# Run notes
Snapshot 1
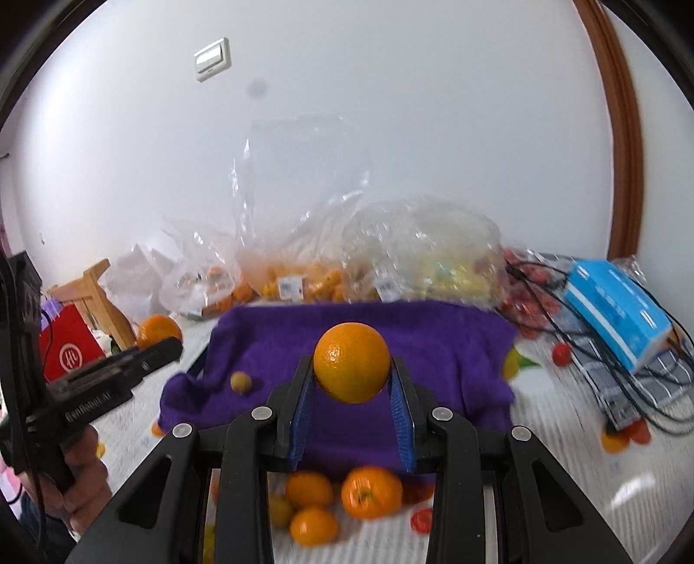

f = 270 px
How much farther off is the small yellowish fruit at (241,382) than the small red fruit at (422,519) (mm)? The gap is 139 millimetres.
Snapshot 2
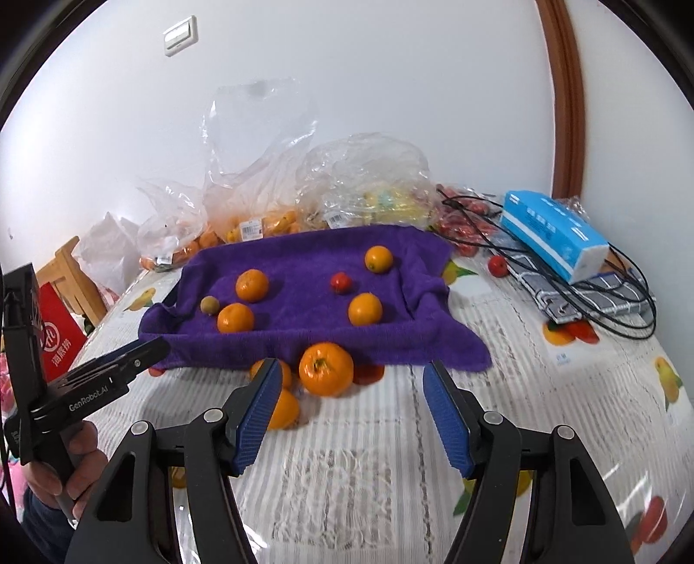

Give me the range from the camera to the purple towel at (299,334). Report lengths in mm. About 216 millimetres.
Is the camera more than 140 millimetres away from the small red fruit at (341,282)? yes
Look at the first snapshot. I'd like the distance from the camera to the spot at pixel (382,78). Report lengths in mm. I'd estimate 333 millimetres.
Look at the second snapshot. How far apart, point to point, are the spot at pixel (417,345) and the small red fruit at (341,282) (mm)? Roughly 120 millimetres.
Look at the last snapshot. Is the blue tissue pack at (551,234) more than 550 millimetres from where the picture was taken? no
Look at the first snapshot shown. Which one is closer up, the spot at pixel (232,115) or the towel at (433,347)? It's the towel at (433,347).
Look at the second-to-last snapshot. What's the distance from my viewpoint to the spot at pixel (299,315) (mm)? Estimated at 363 millimetres.
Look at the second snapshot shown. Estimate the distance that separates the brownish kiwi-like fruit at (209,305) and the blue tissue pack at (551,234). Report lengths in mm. About 434 millimetres.
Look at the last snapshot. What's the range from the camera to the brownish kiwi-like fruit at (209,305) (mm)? Somewhere near 297 millimetres.
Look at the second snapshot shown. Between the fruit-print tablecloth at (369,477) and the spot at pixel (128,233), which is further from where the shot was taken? The spot at pixel (128,233) lies farther out.
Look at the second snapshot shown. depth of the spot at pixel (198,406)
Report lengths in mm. Somewhere near 206 millimetres.
